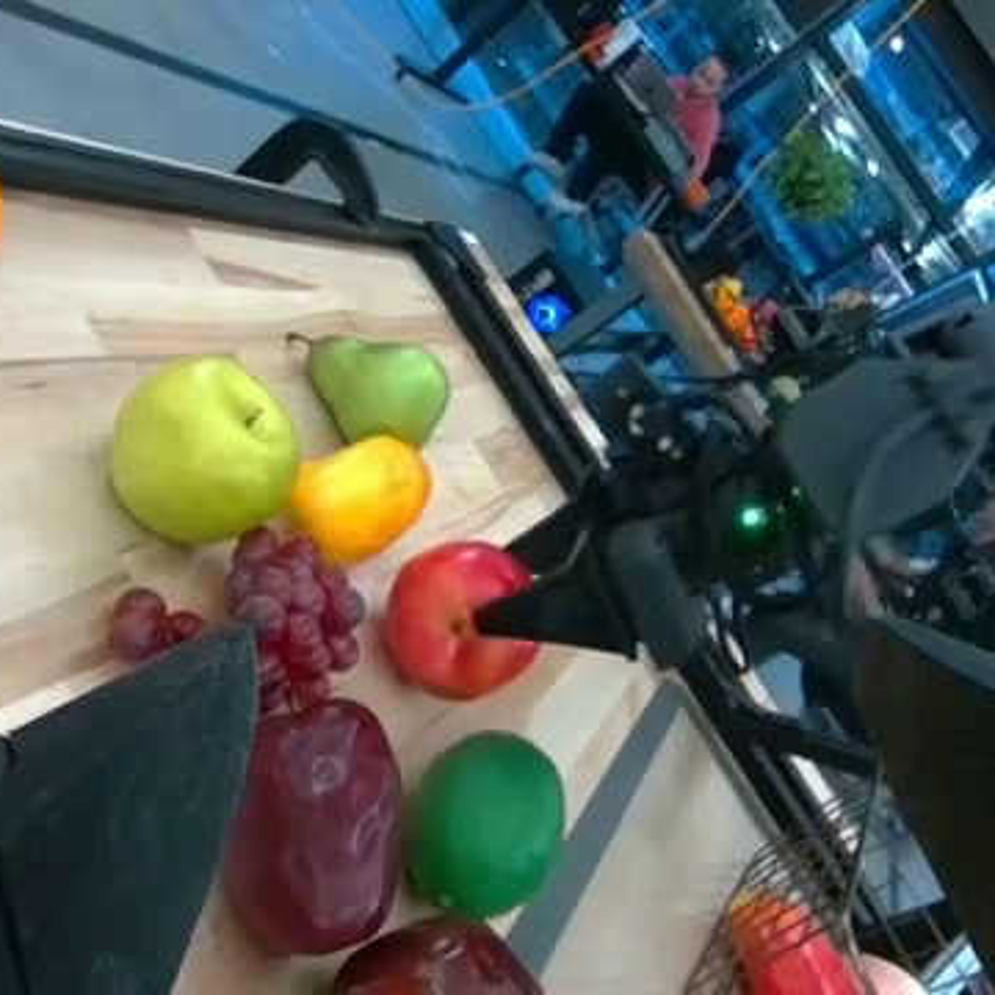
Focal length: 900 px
Q1. Give the distance from the end effector fingertips to the red fruit near (x=462, y=576).
1) 606 mm 2) 339 mm
A1. 2

Q2. Along the tool's pointing axis, how far past the tip is the green apple near (x=205, y=443)?
1) 684 mm 2) 487 mm 3) 247 mm 4) 347 mm
A2. 3

Q3. Where does the dark maroon apple near (x=446, y=954) sit laterally compared with the fingertips?
1) 20 mm left 2) 20 mm right
A3. 1

Q4. What lateral offset separates the green pear near (x=377, y=377) from the gripper's fingertips?
1) 68 mm right 2) 68 mm left
A4. 2

Q5. Tell me which way, left or right, the TCP should go for the green apple near (x=205, y=443).
1) left 2) right
A5. 1

Q6. Please report the up or down distance, in the wrist camera image, between the gripper's pointing line and the dark maroon apple near (x=446, y=954).
1) 188 mm up 2) 188 mm down
A6. 2

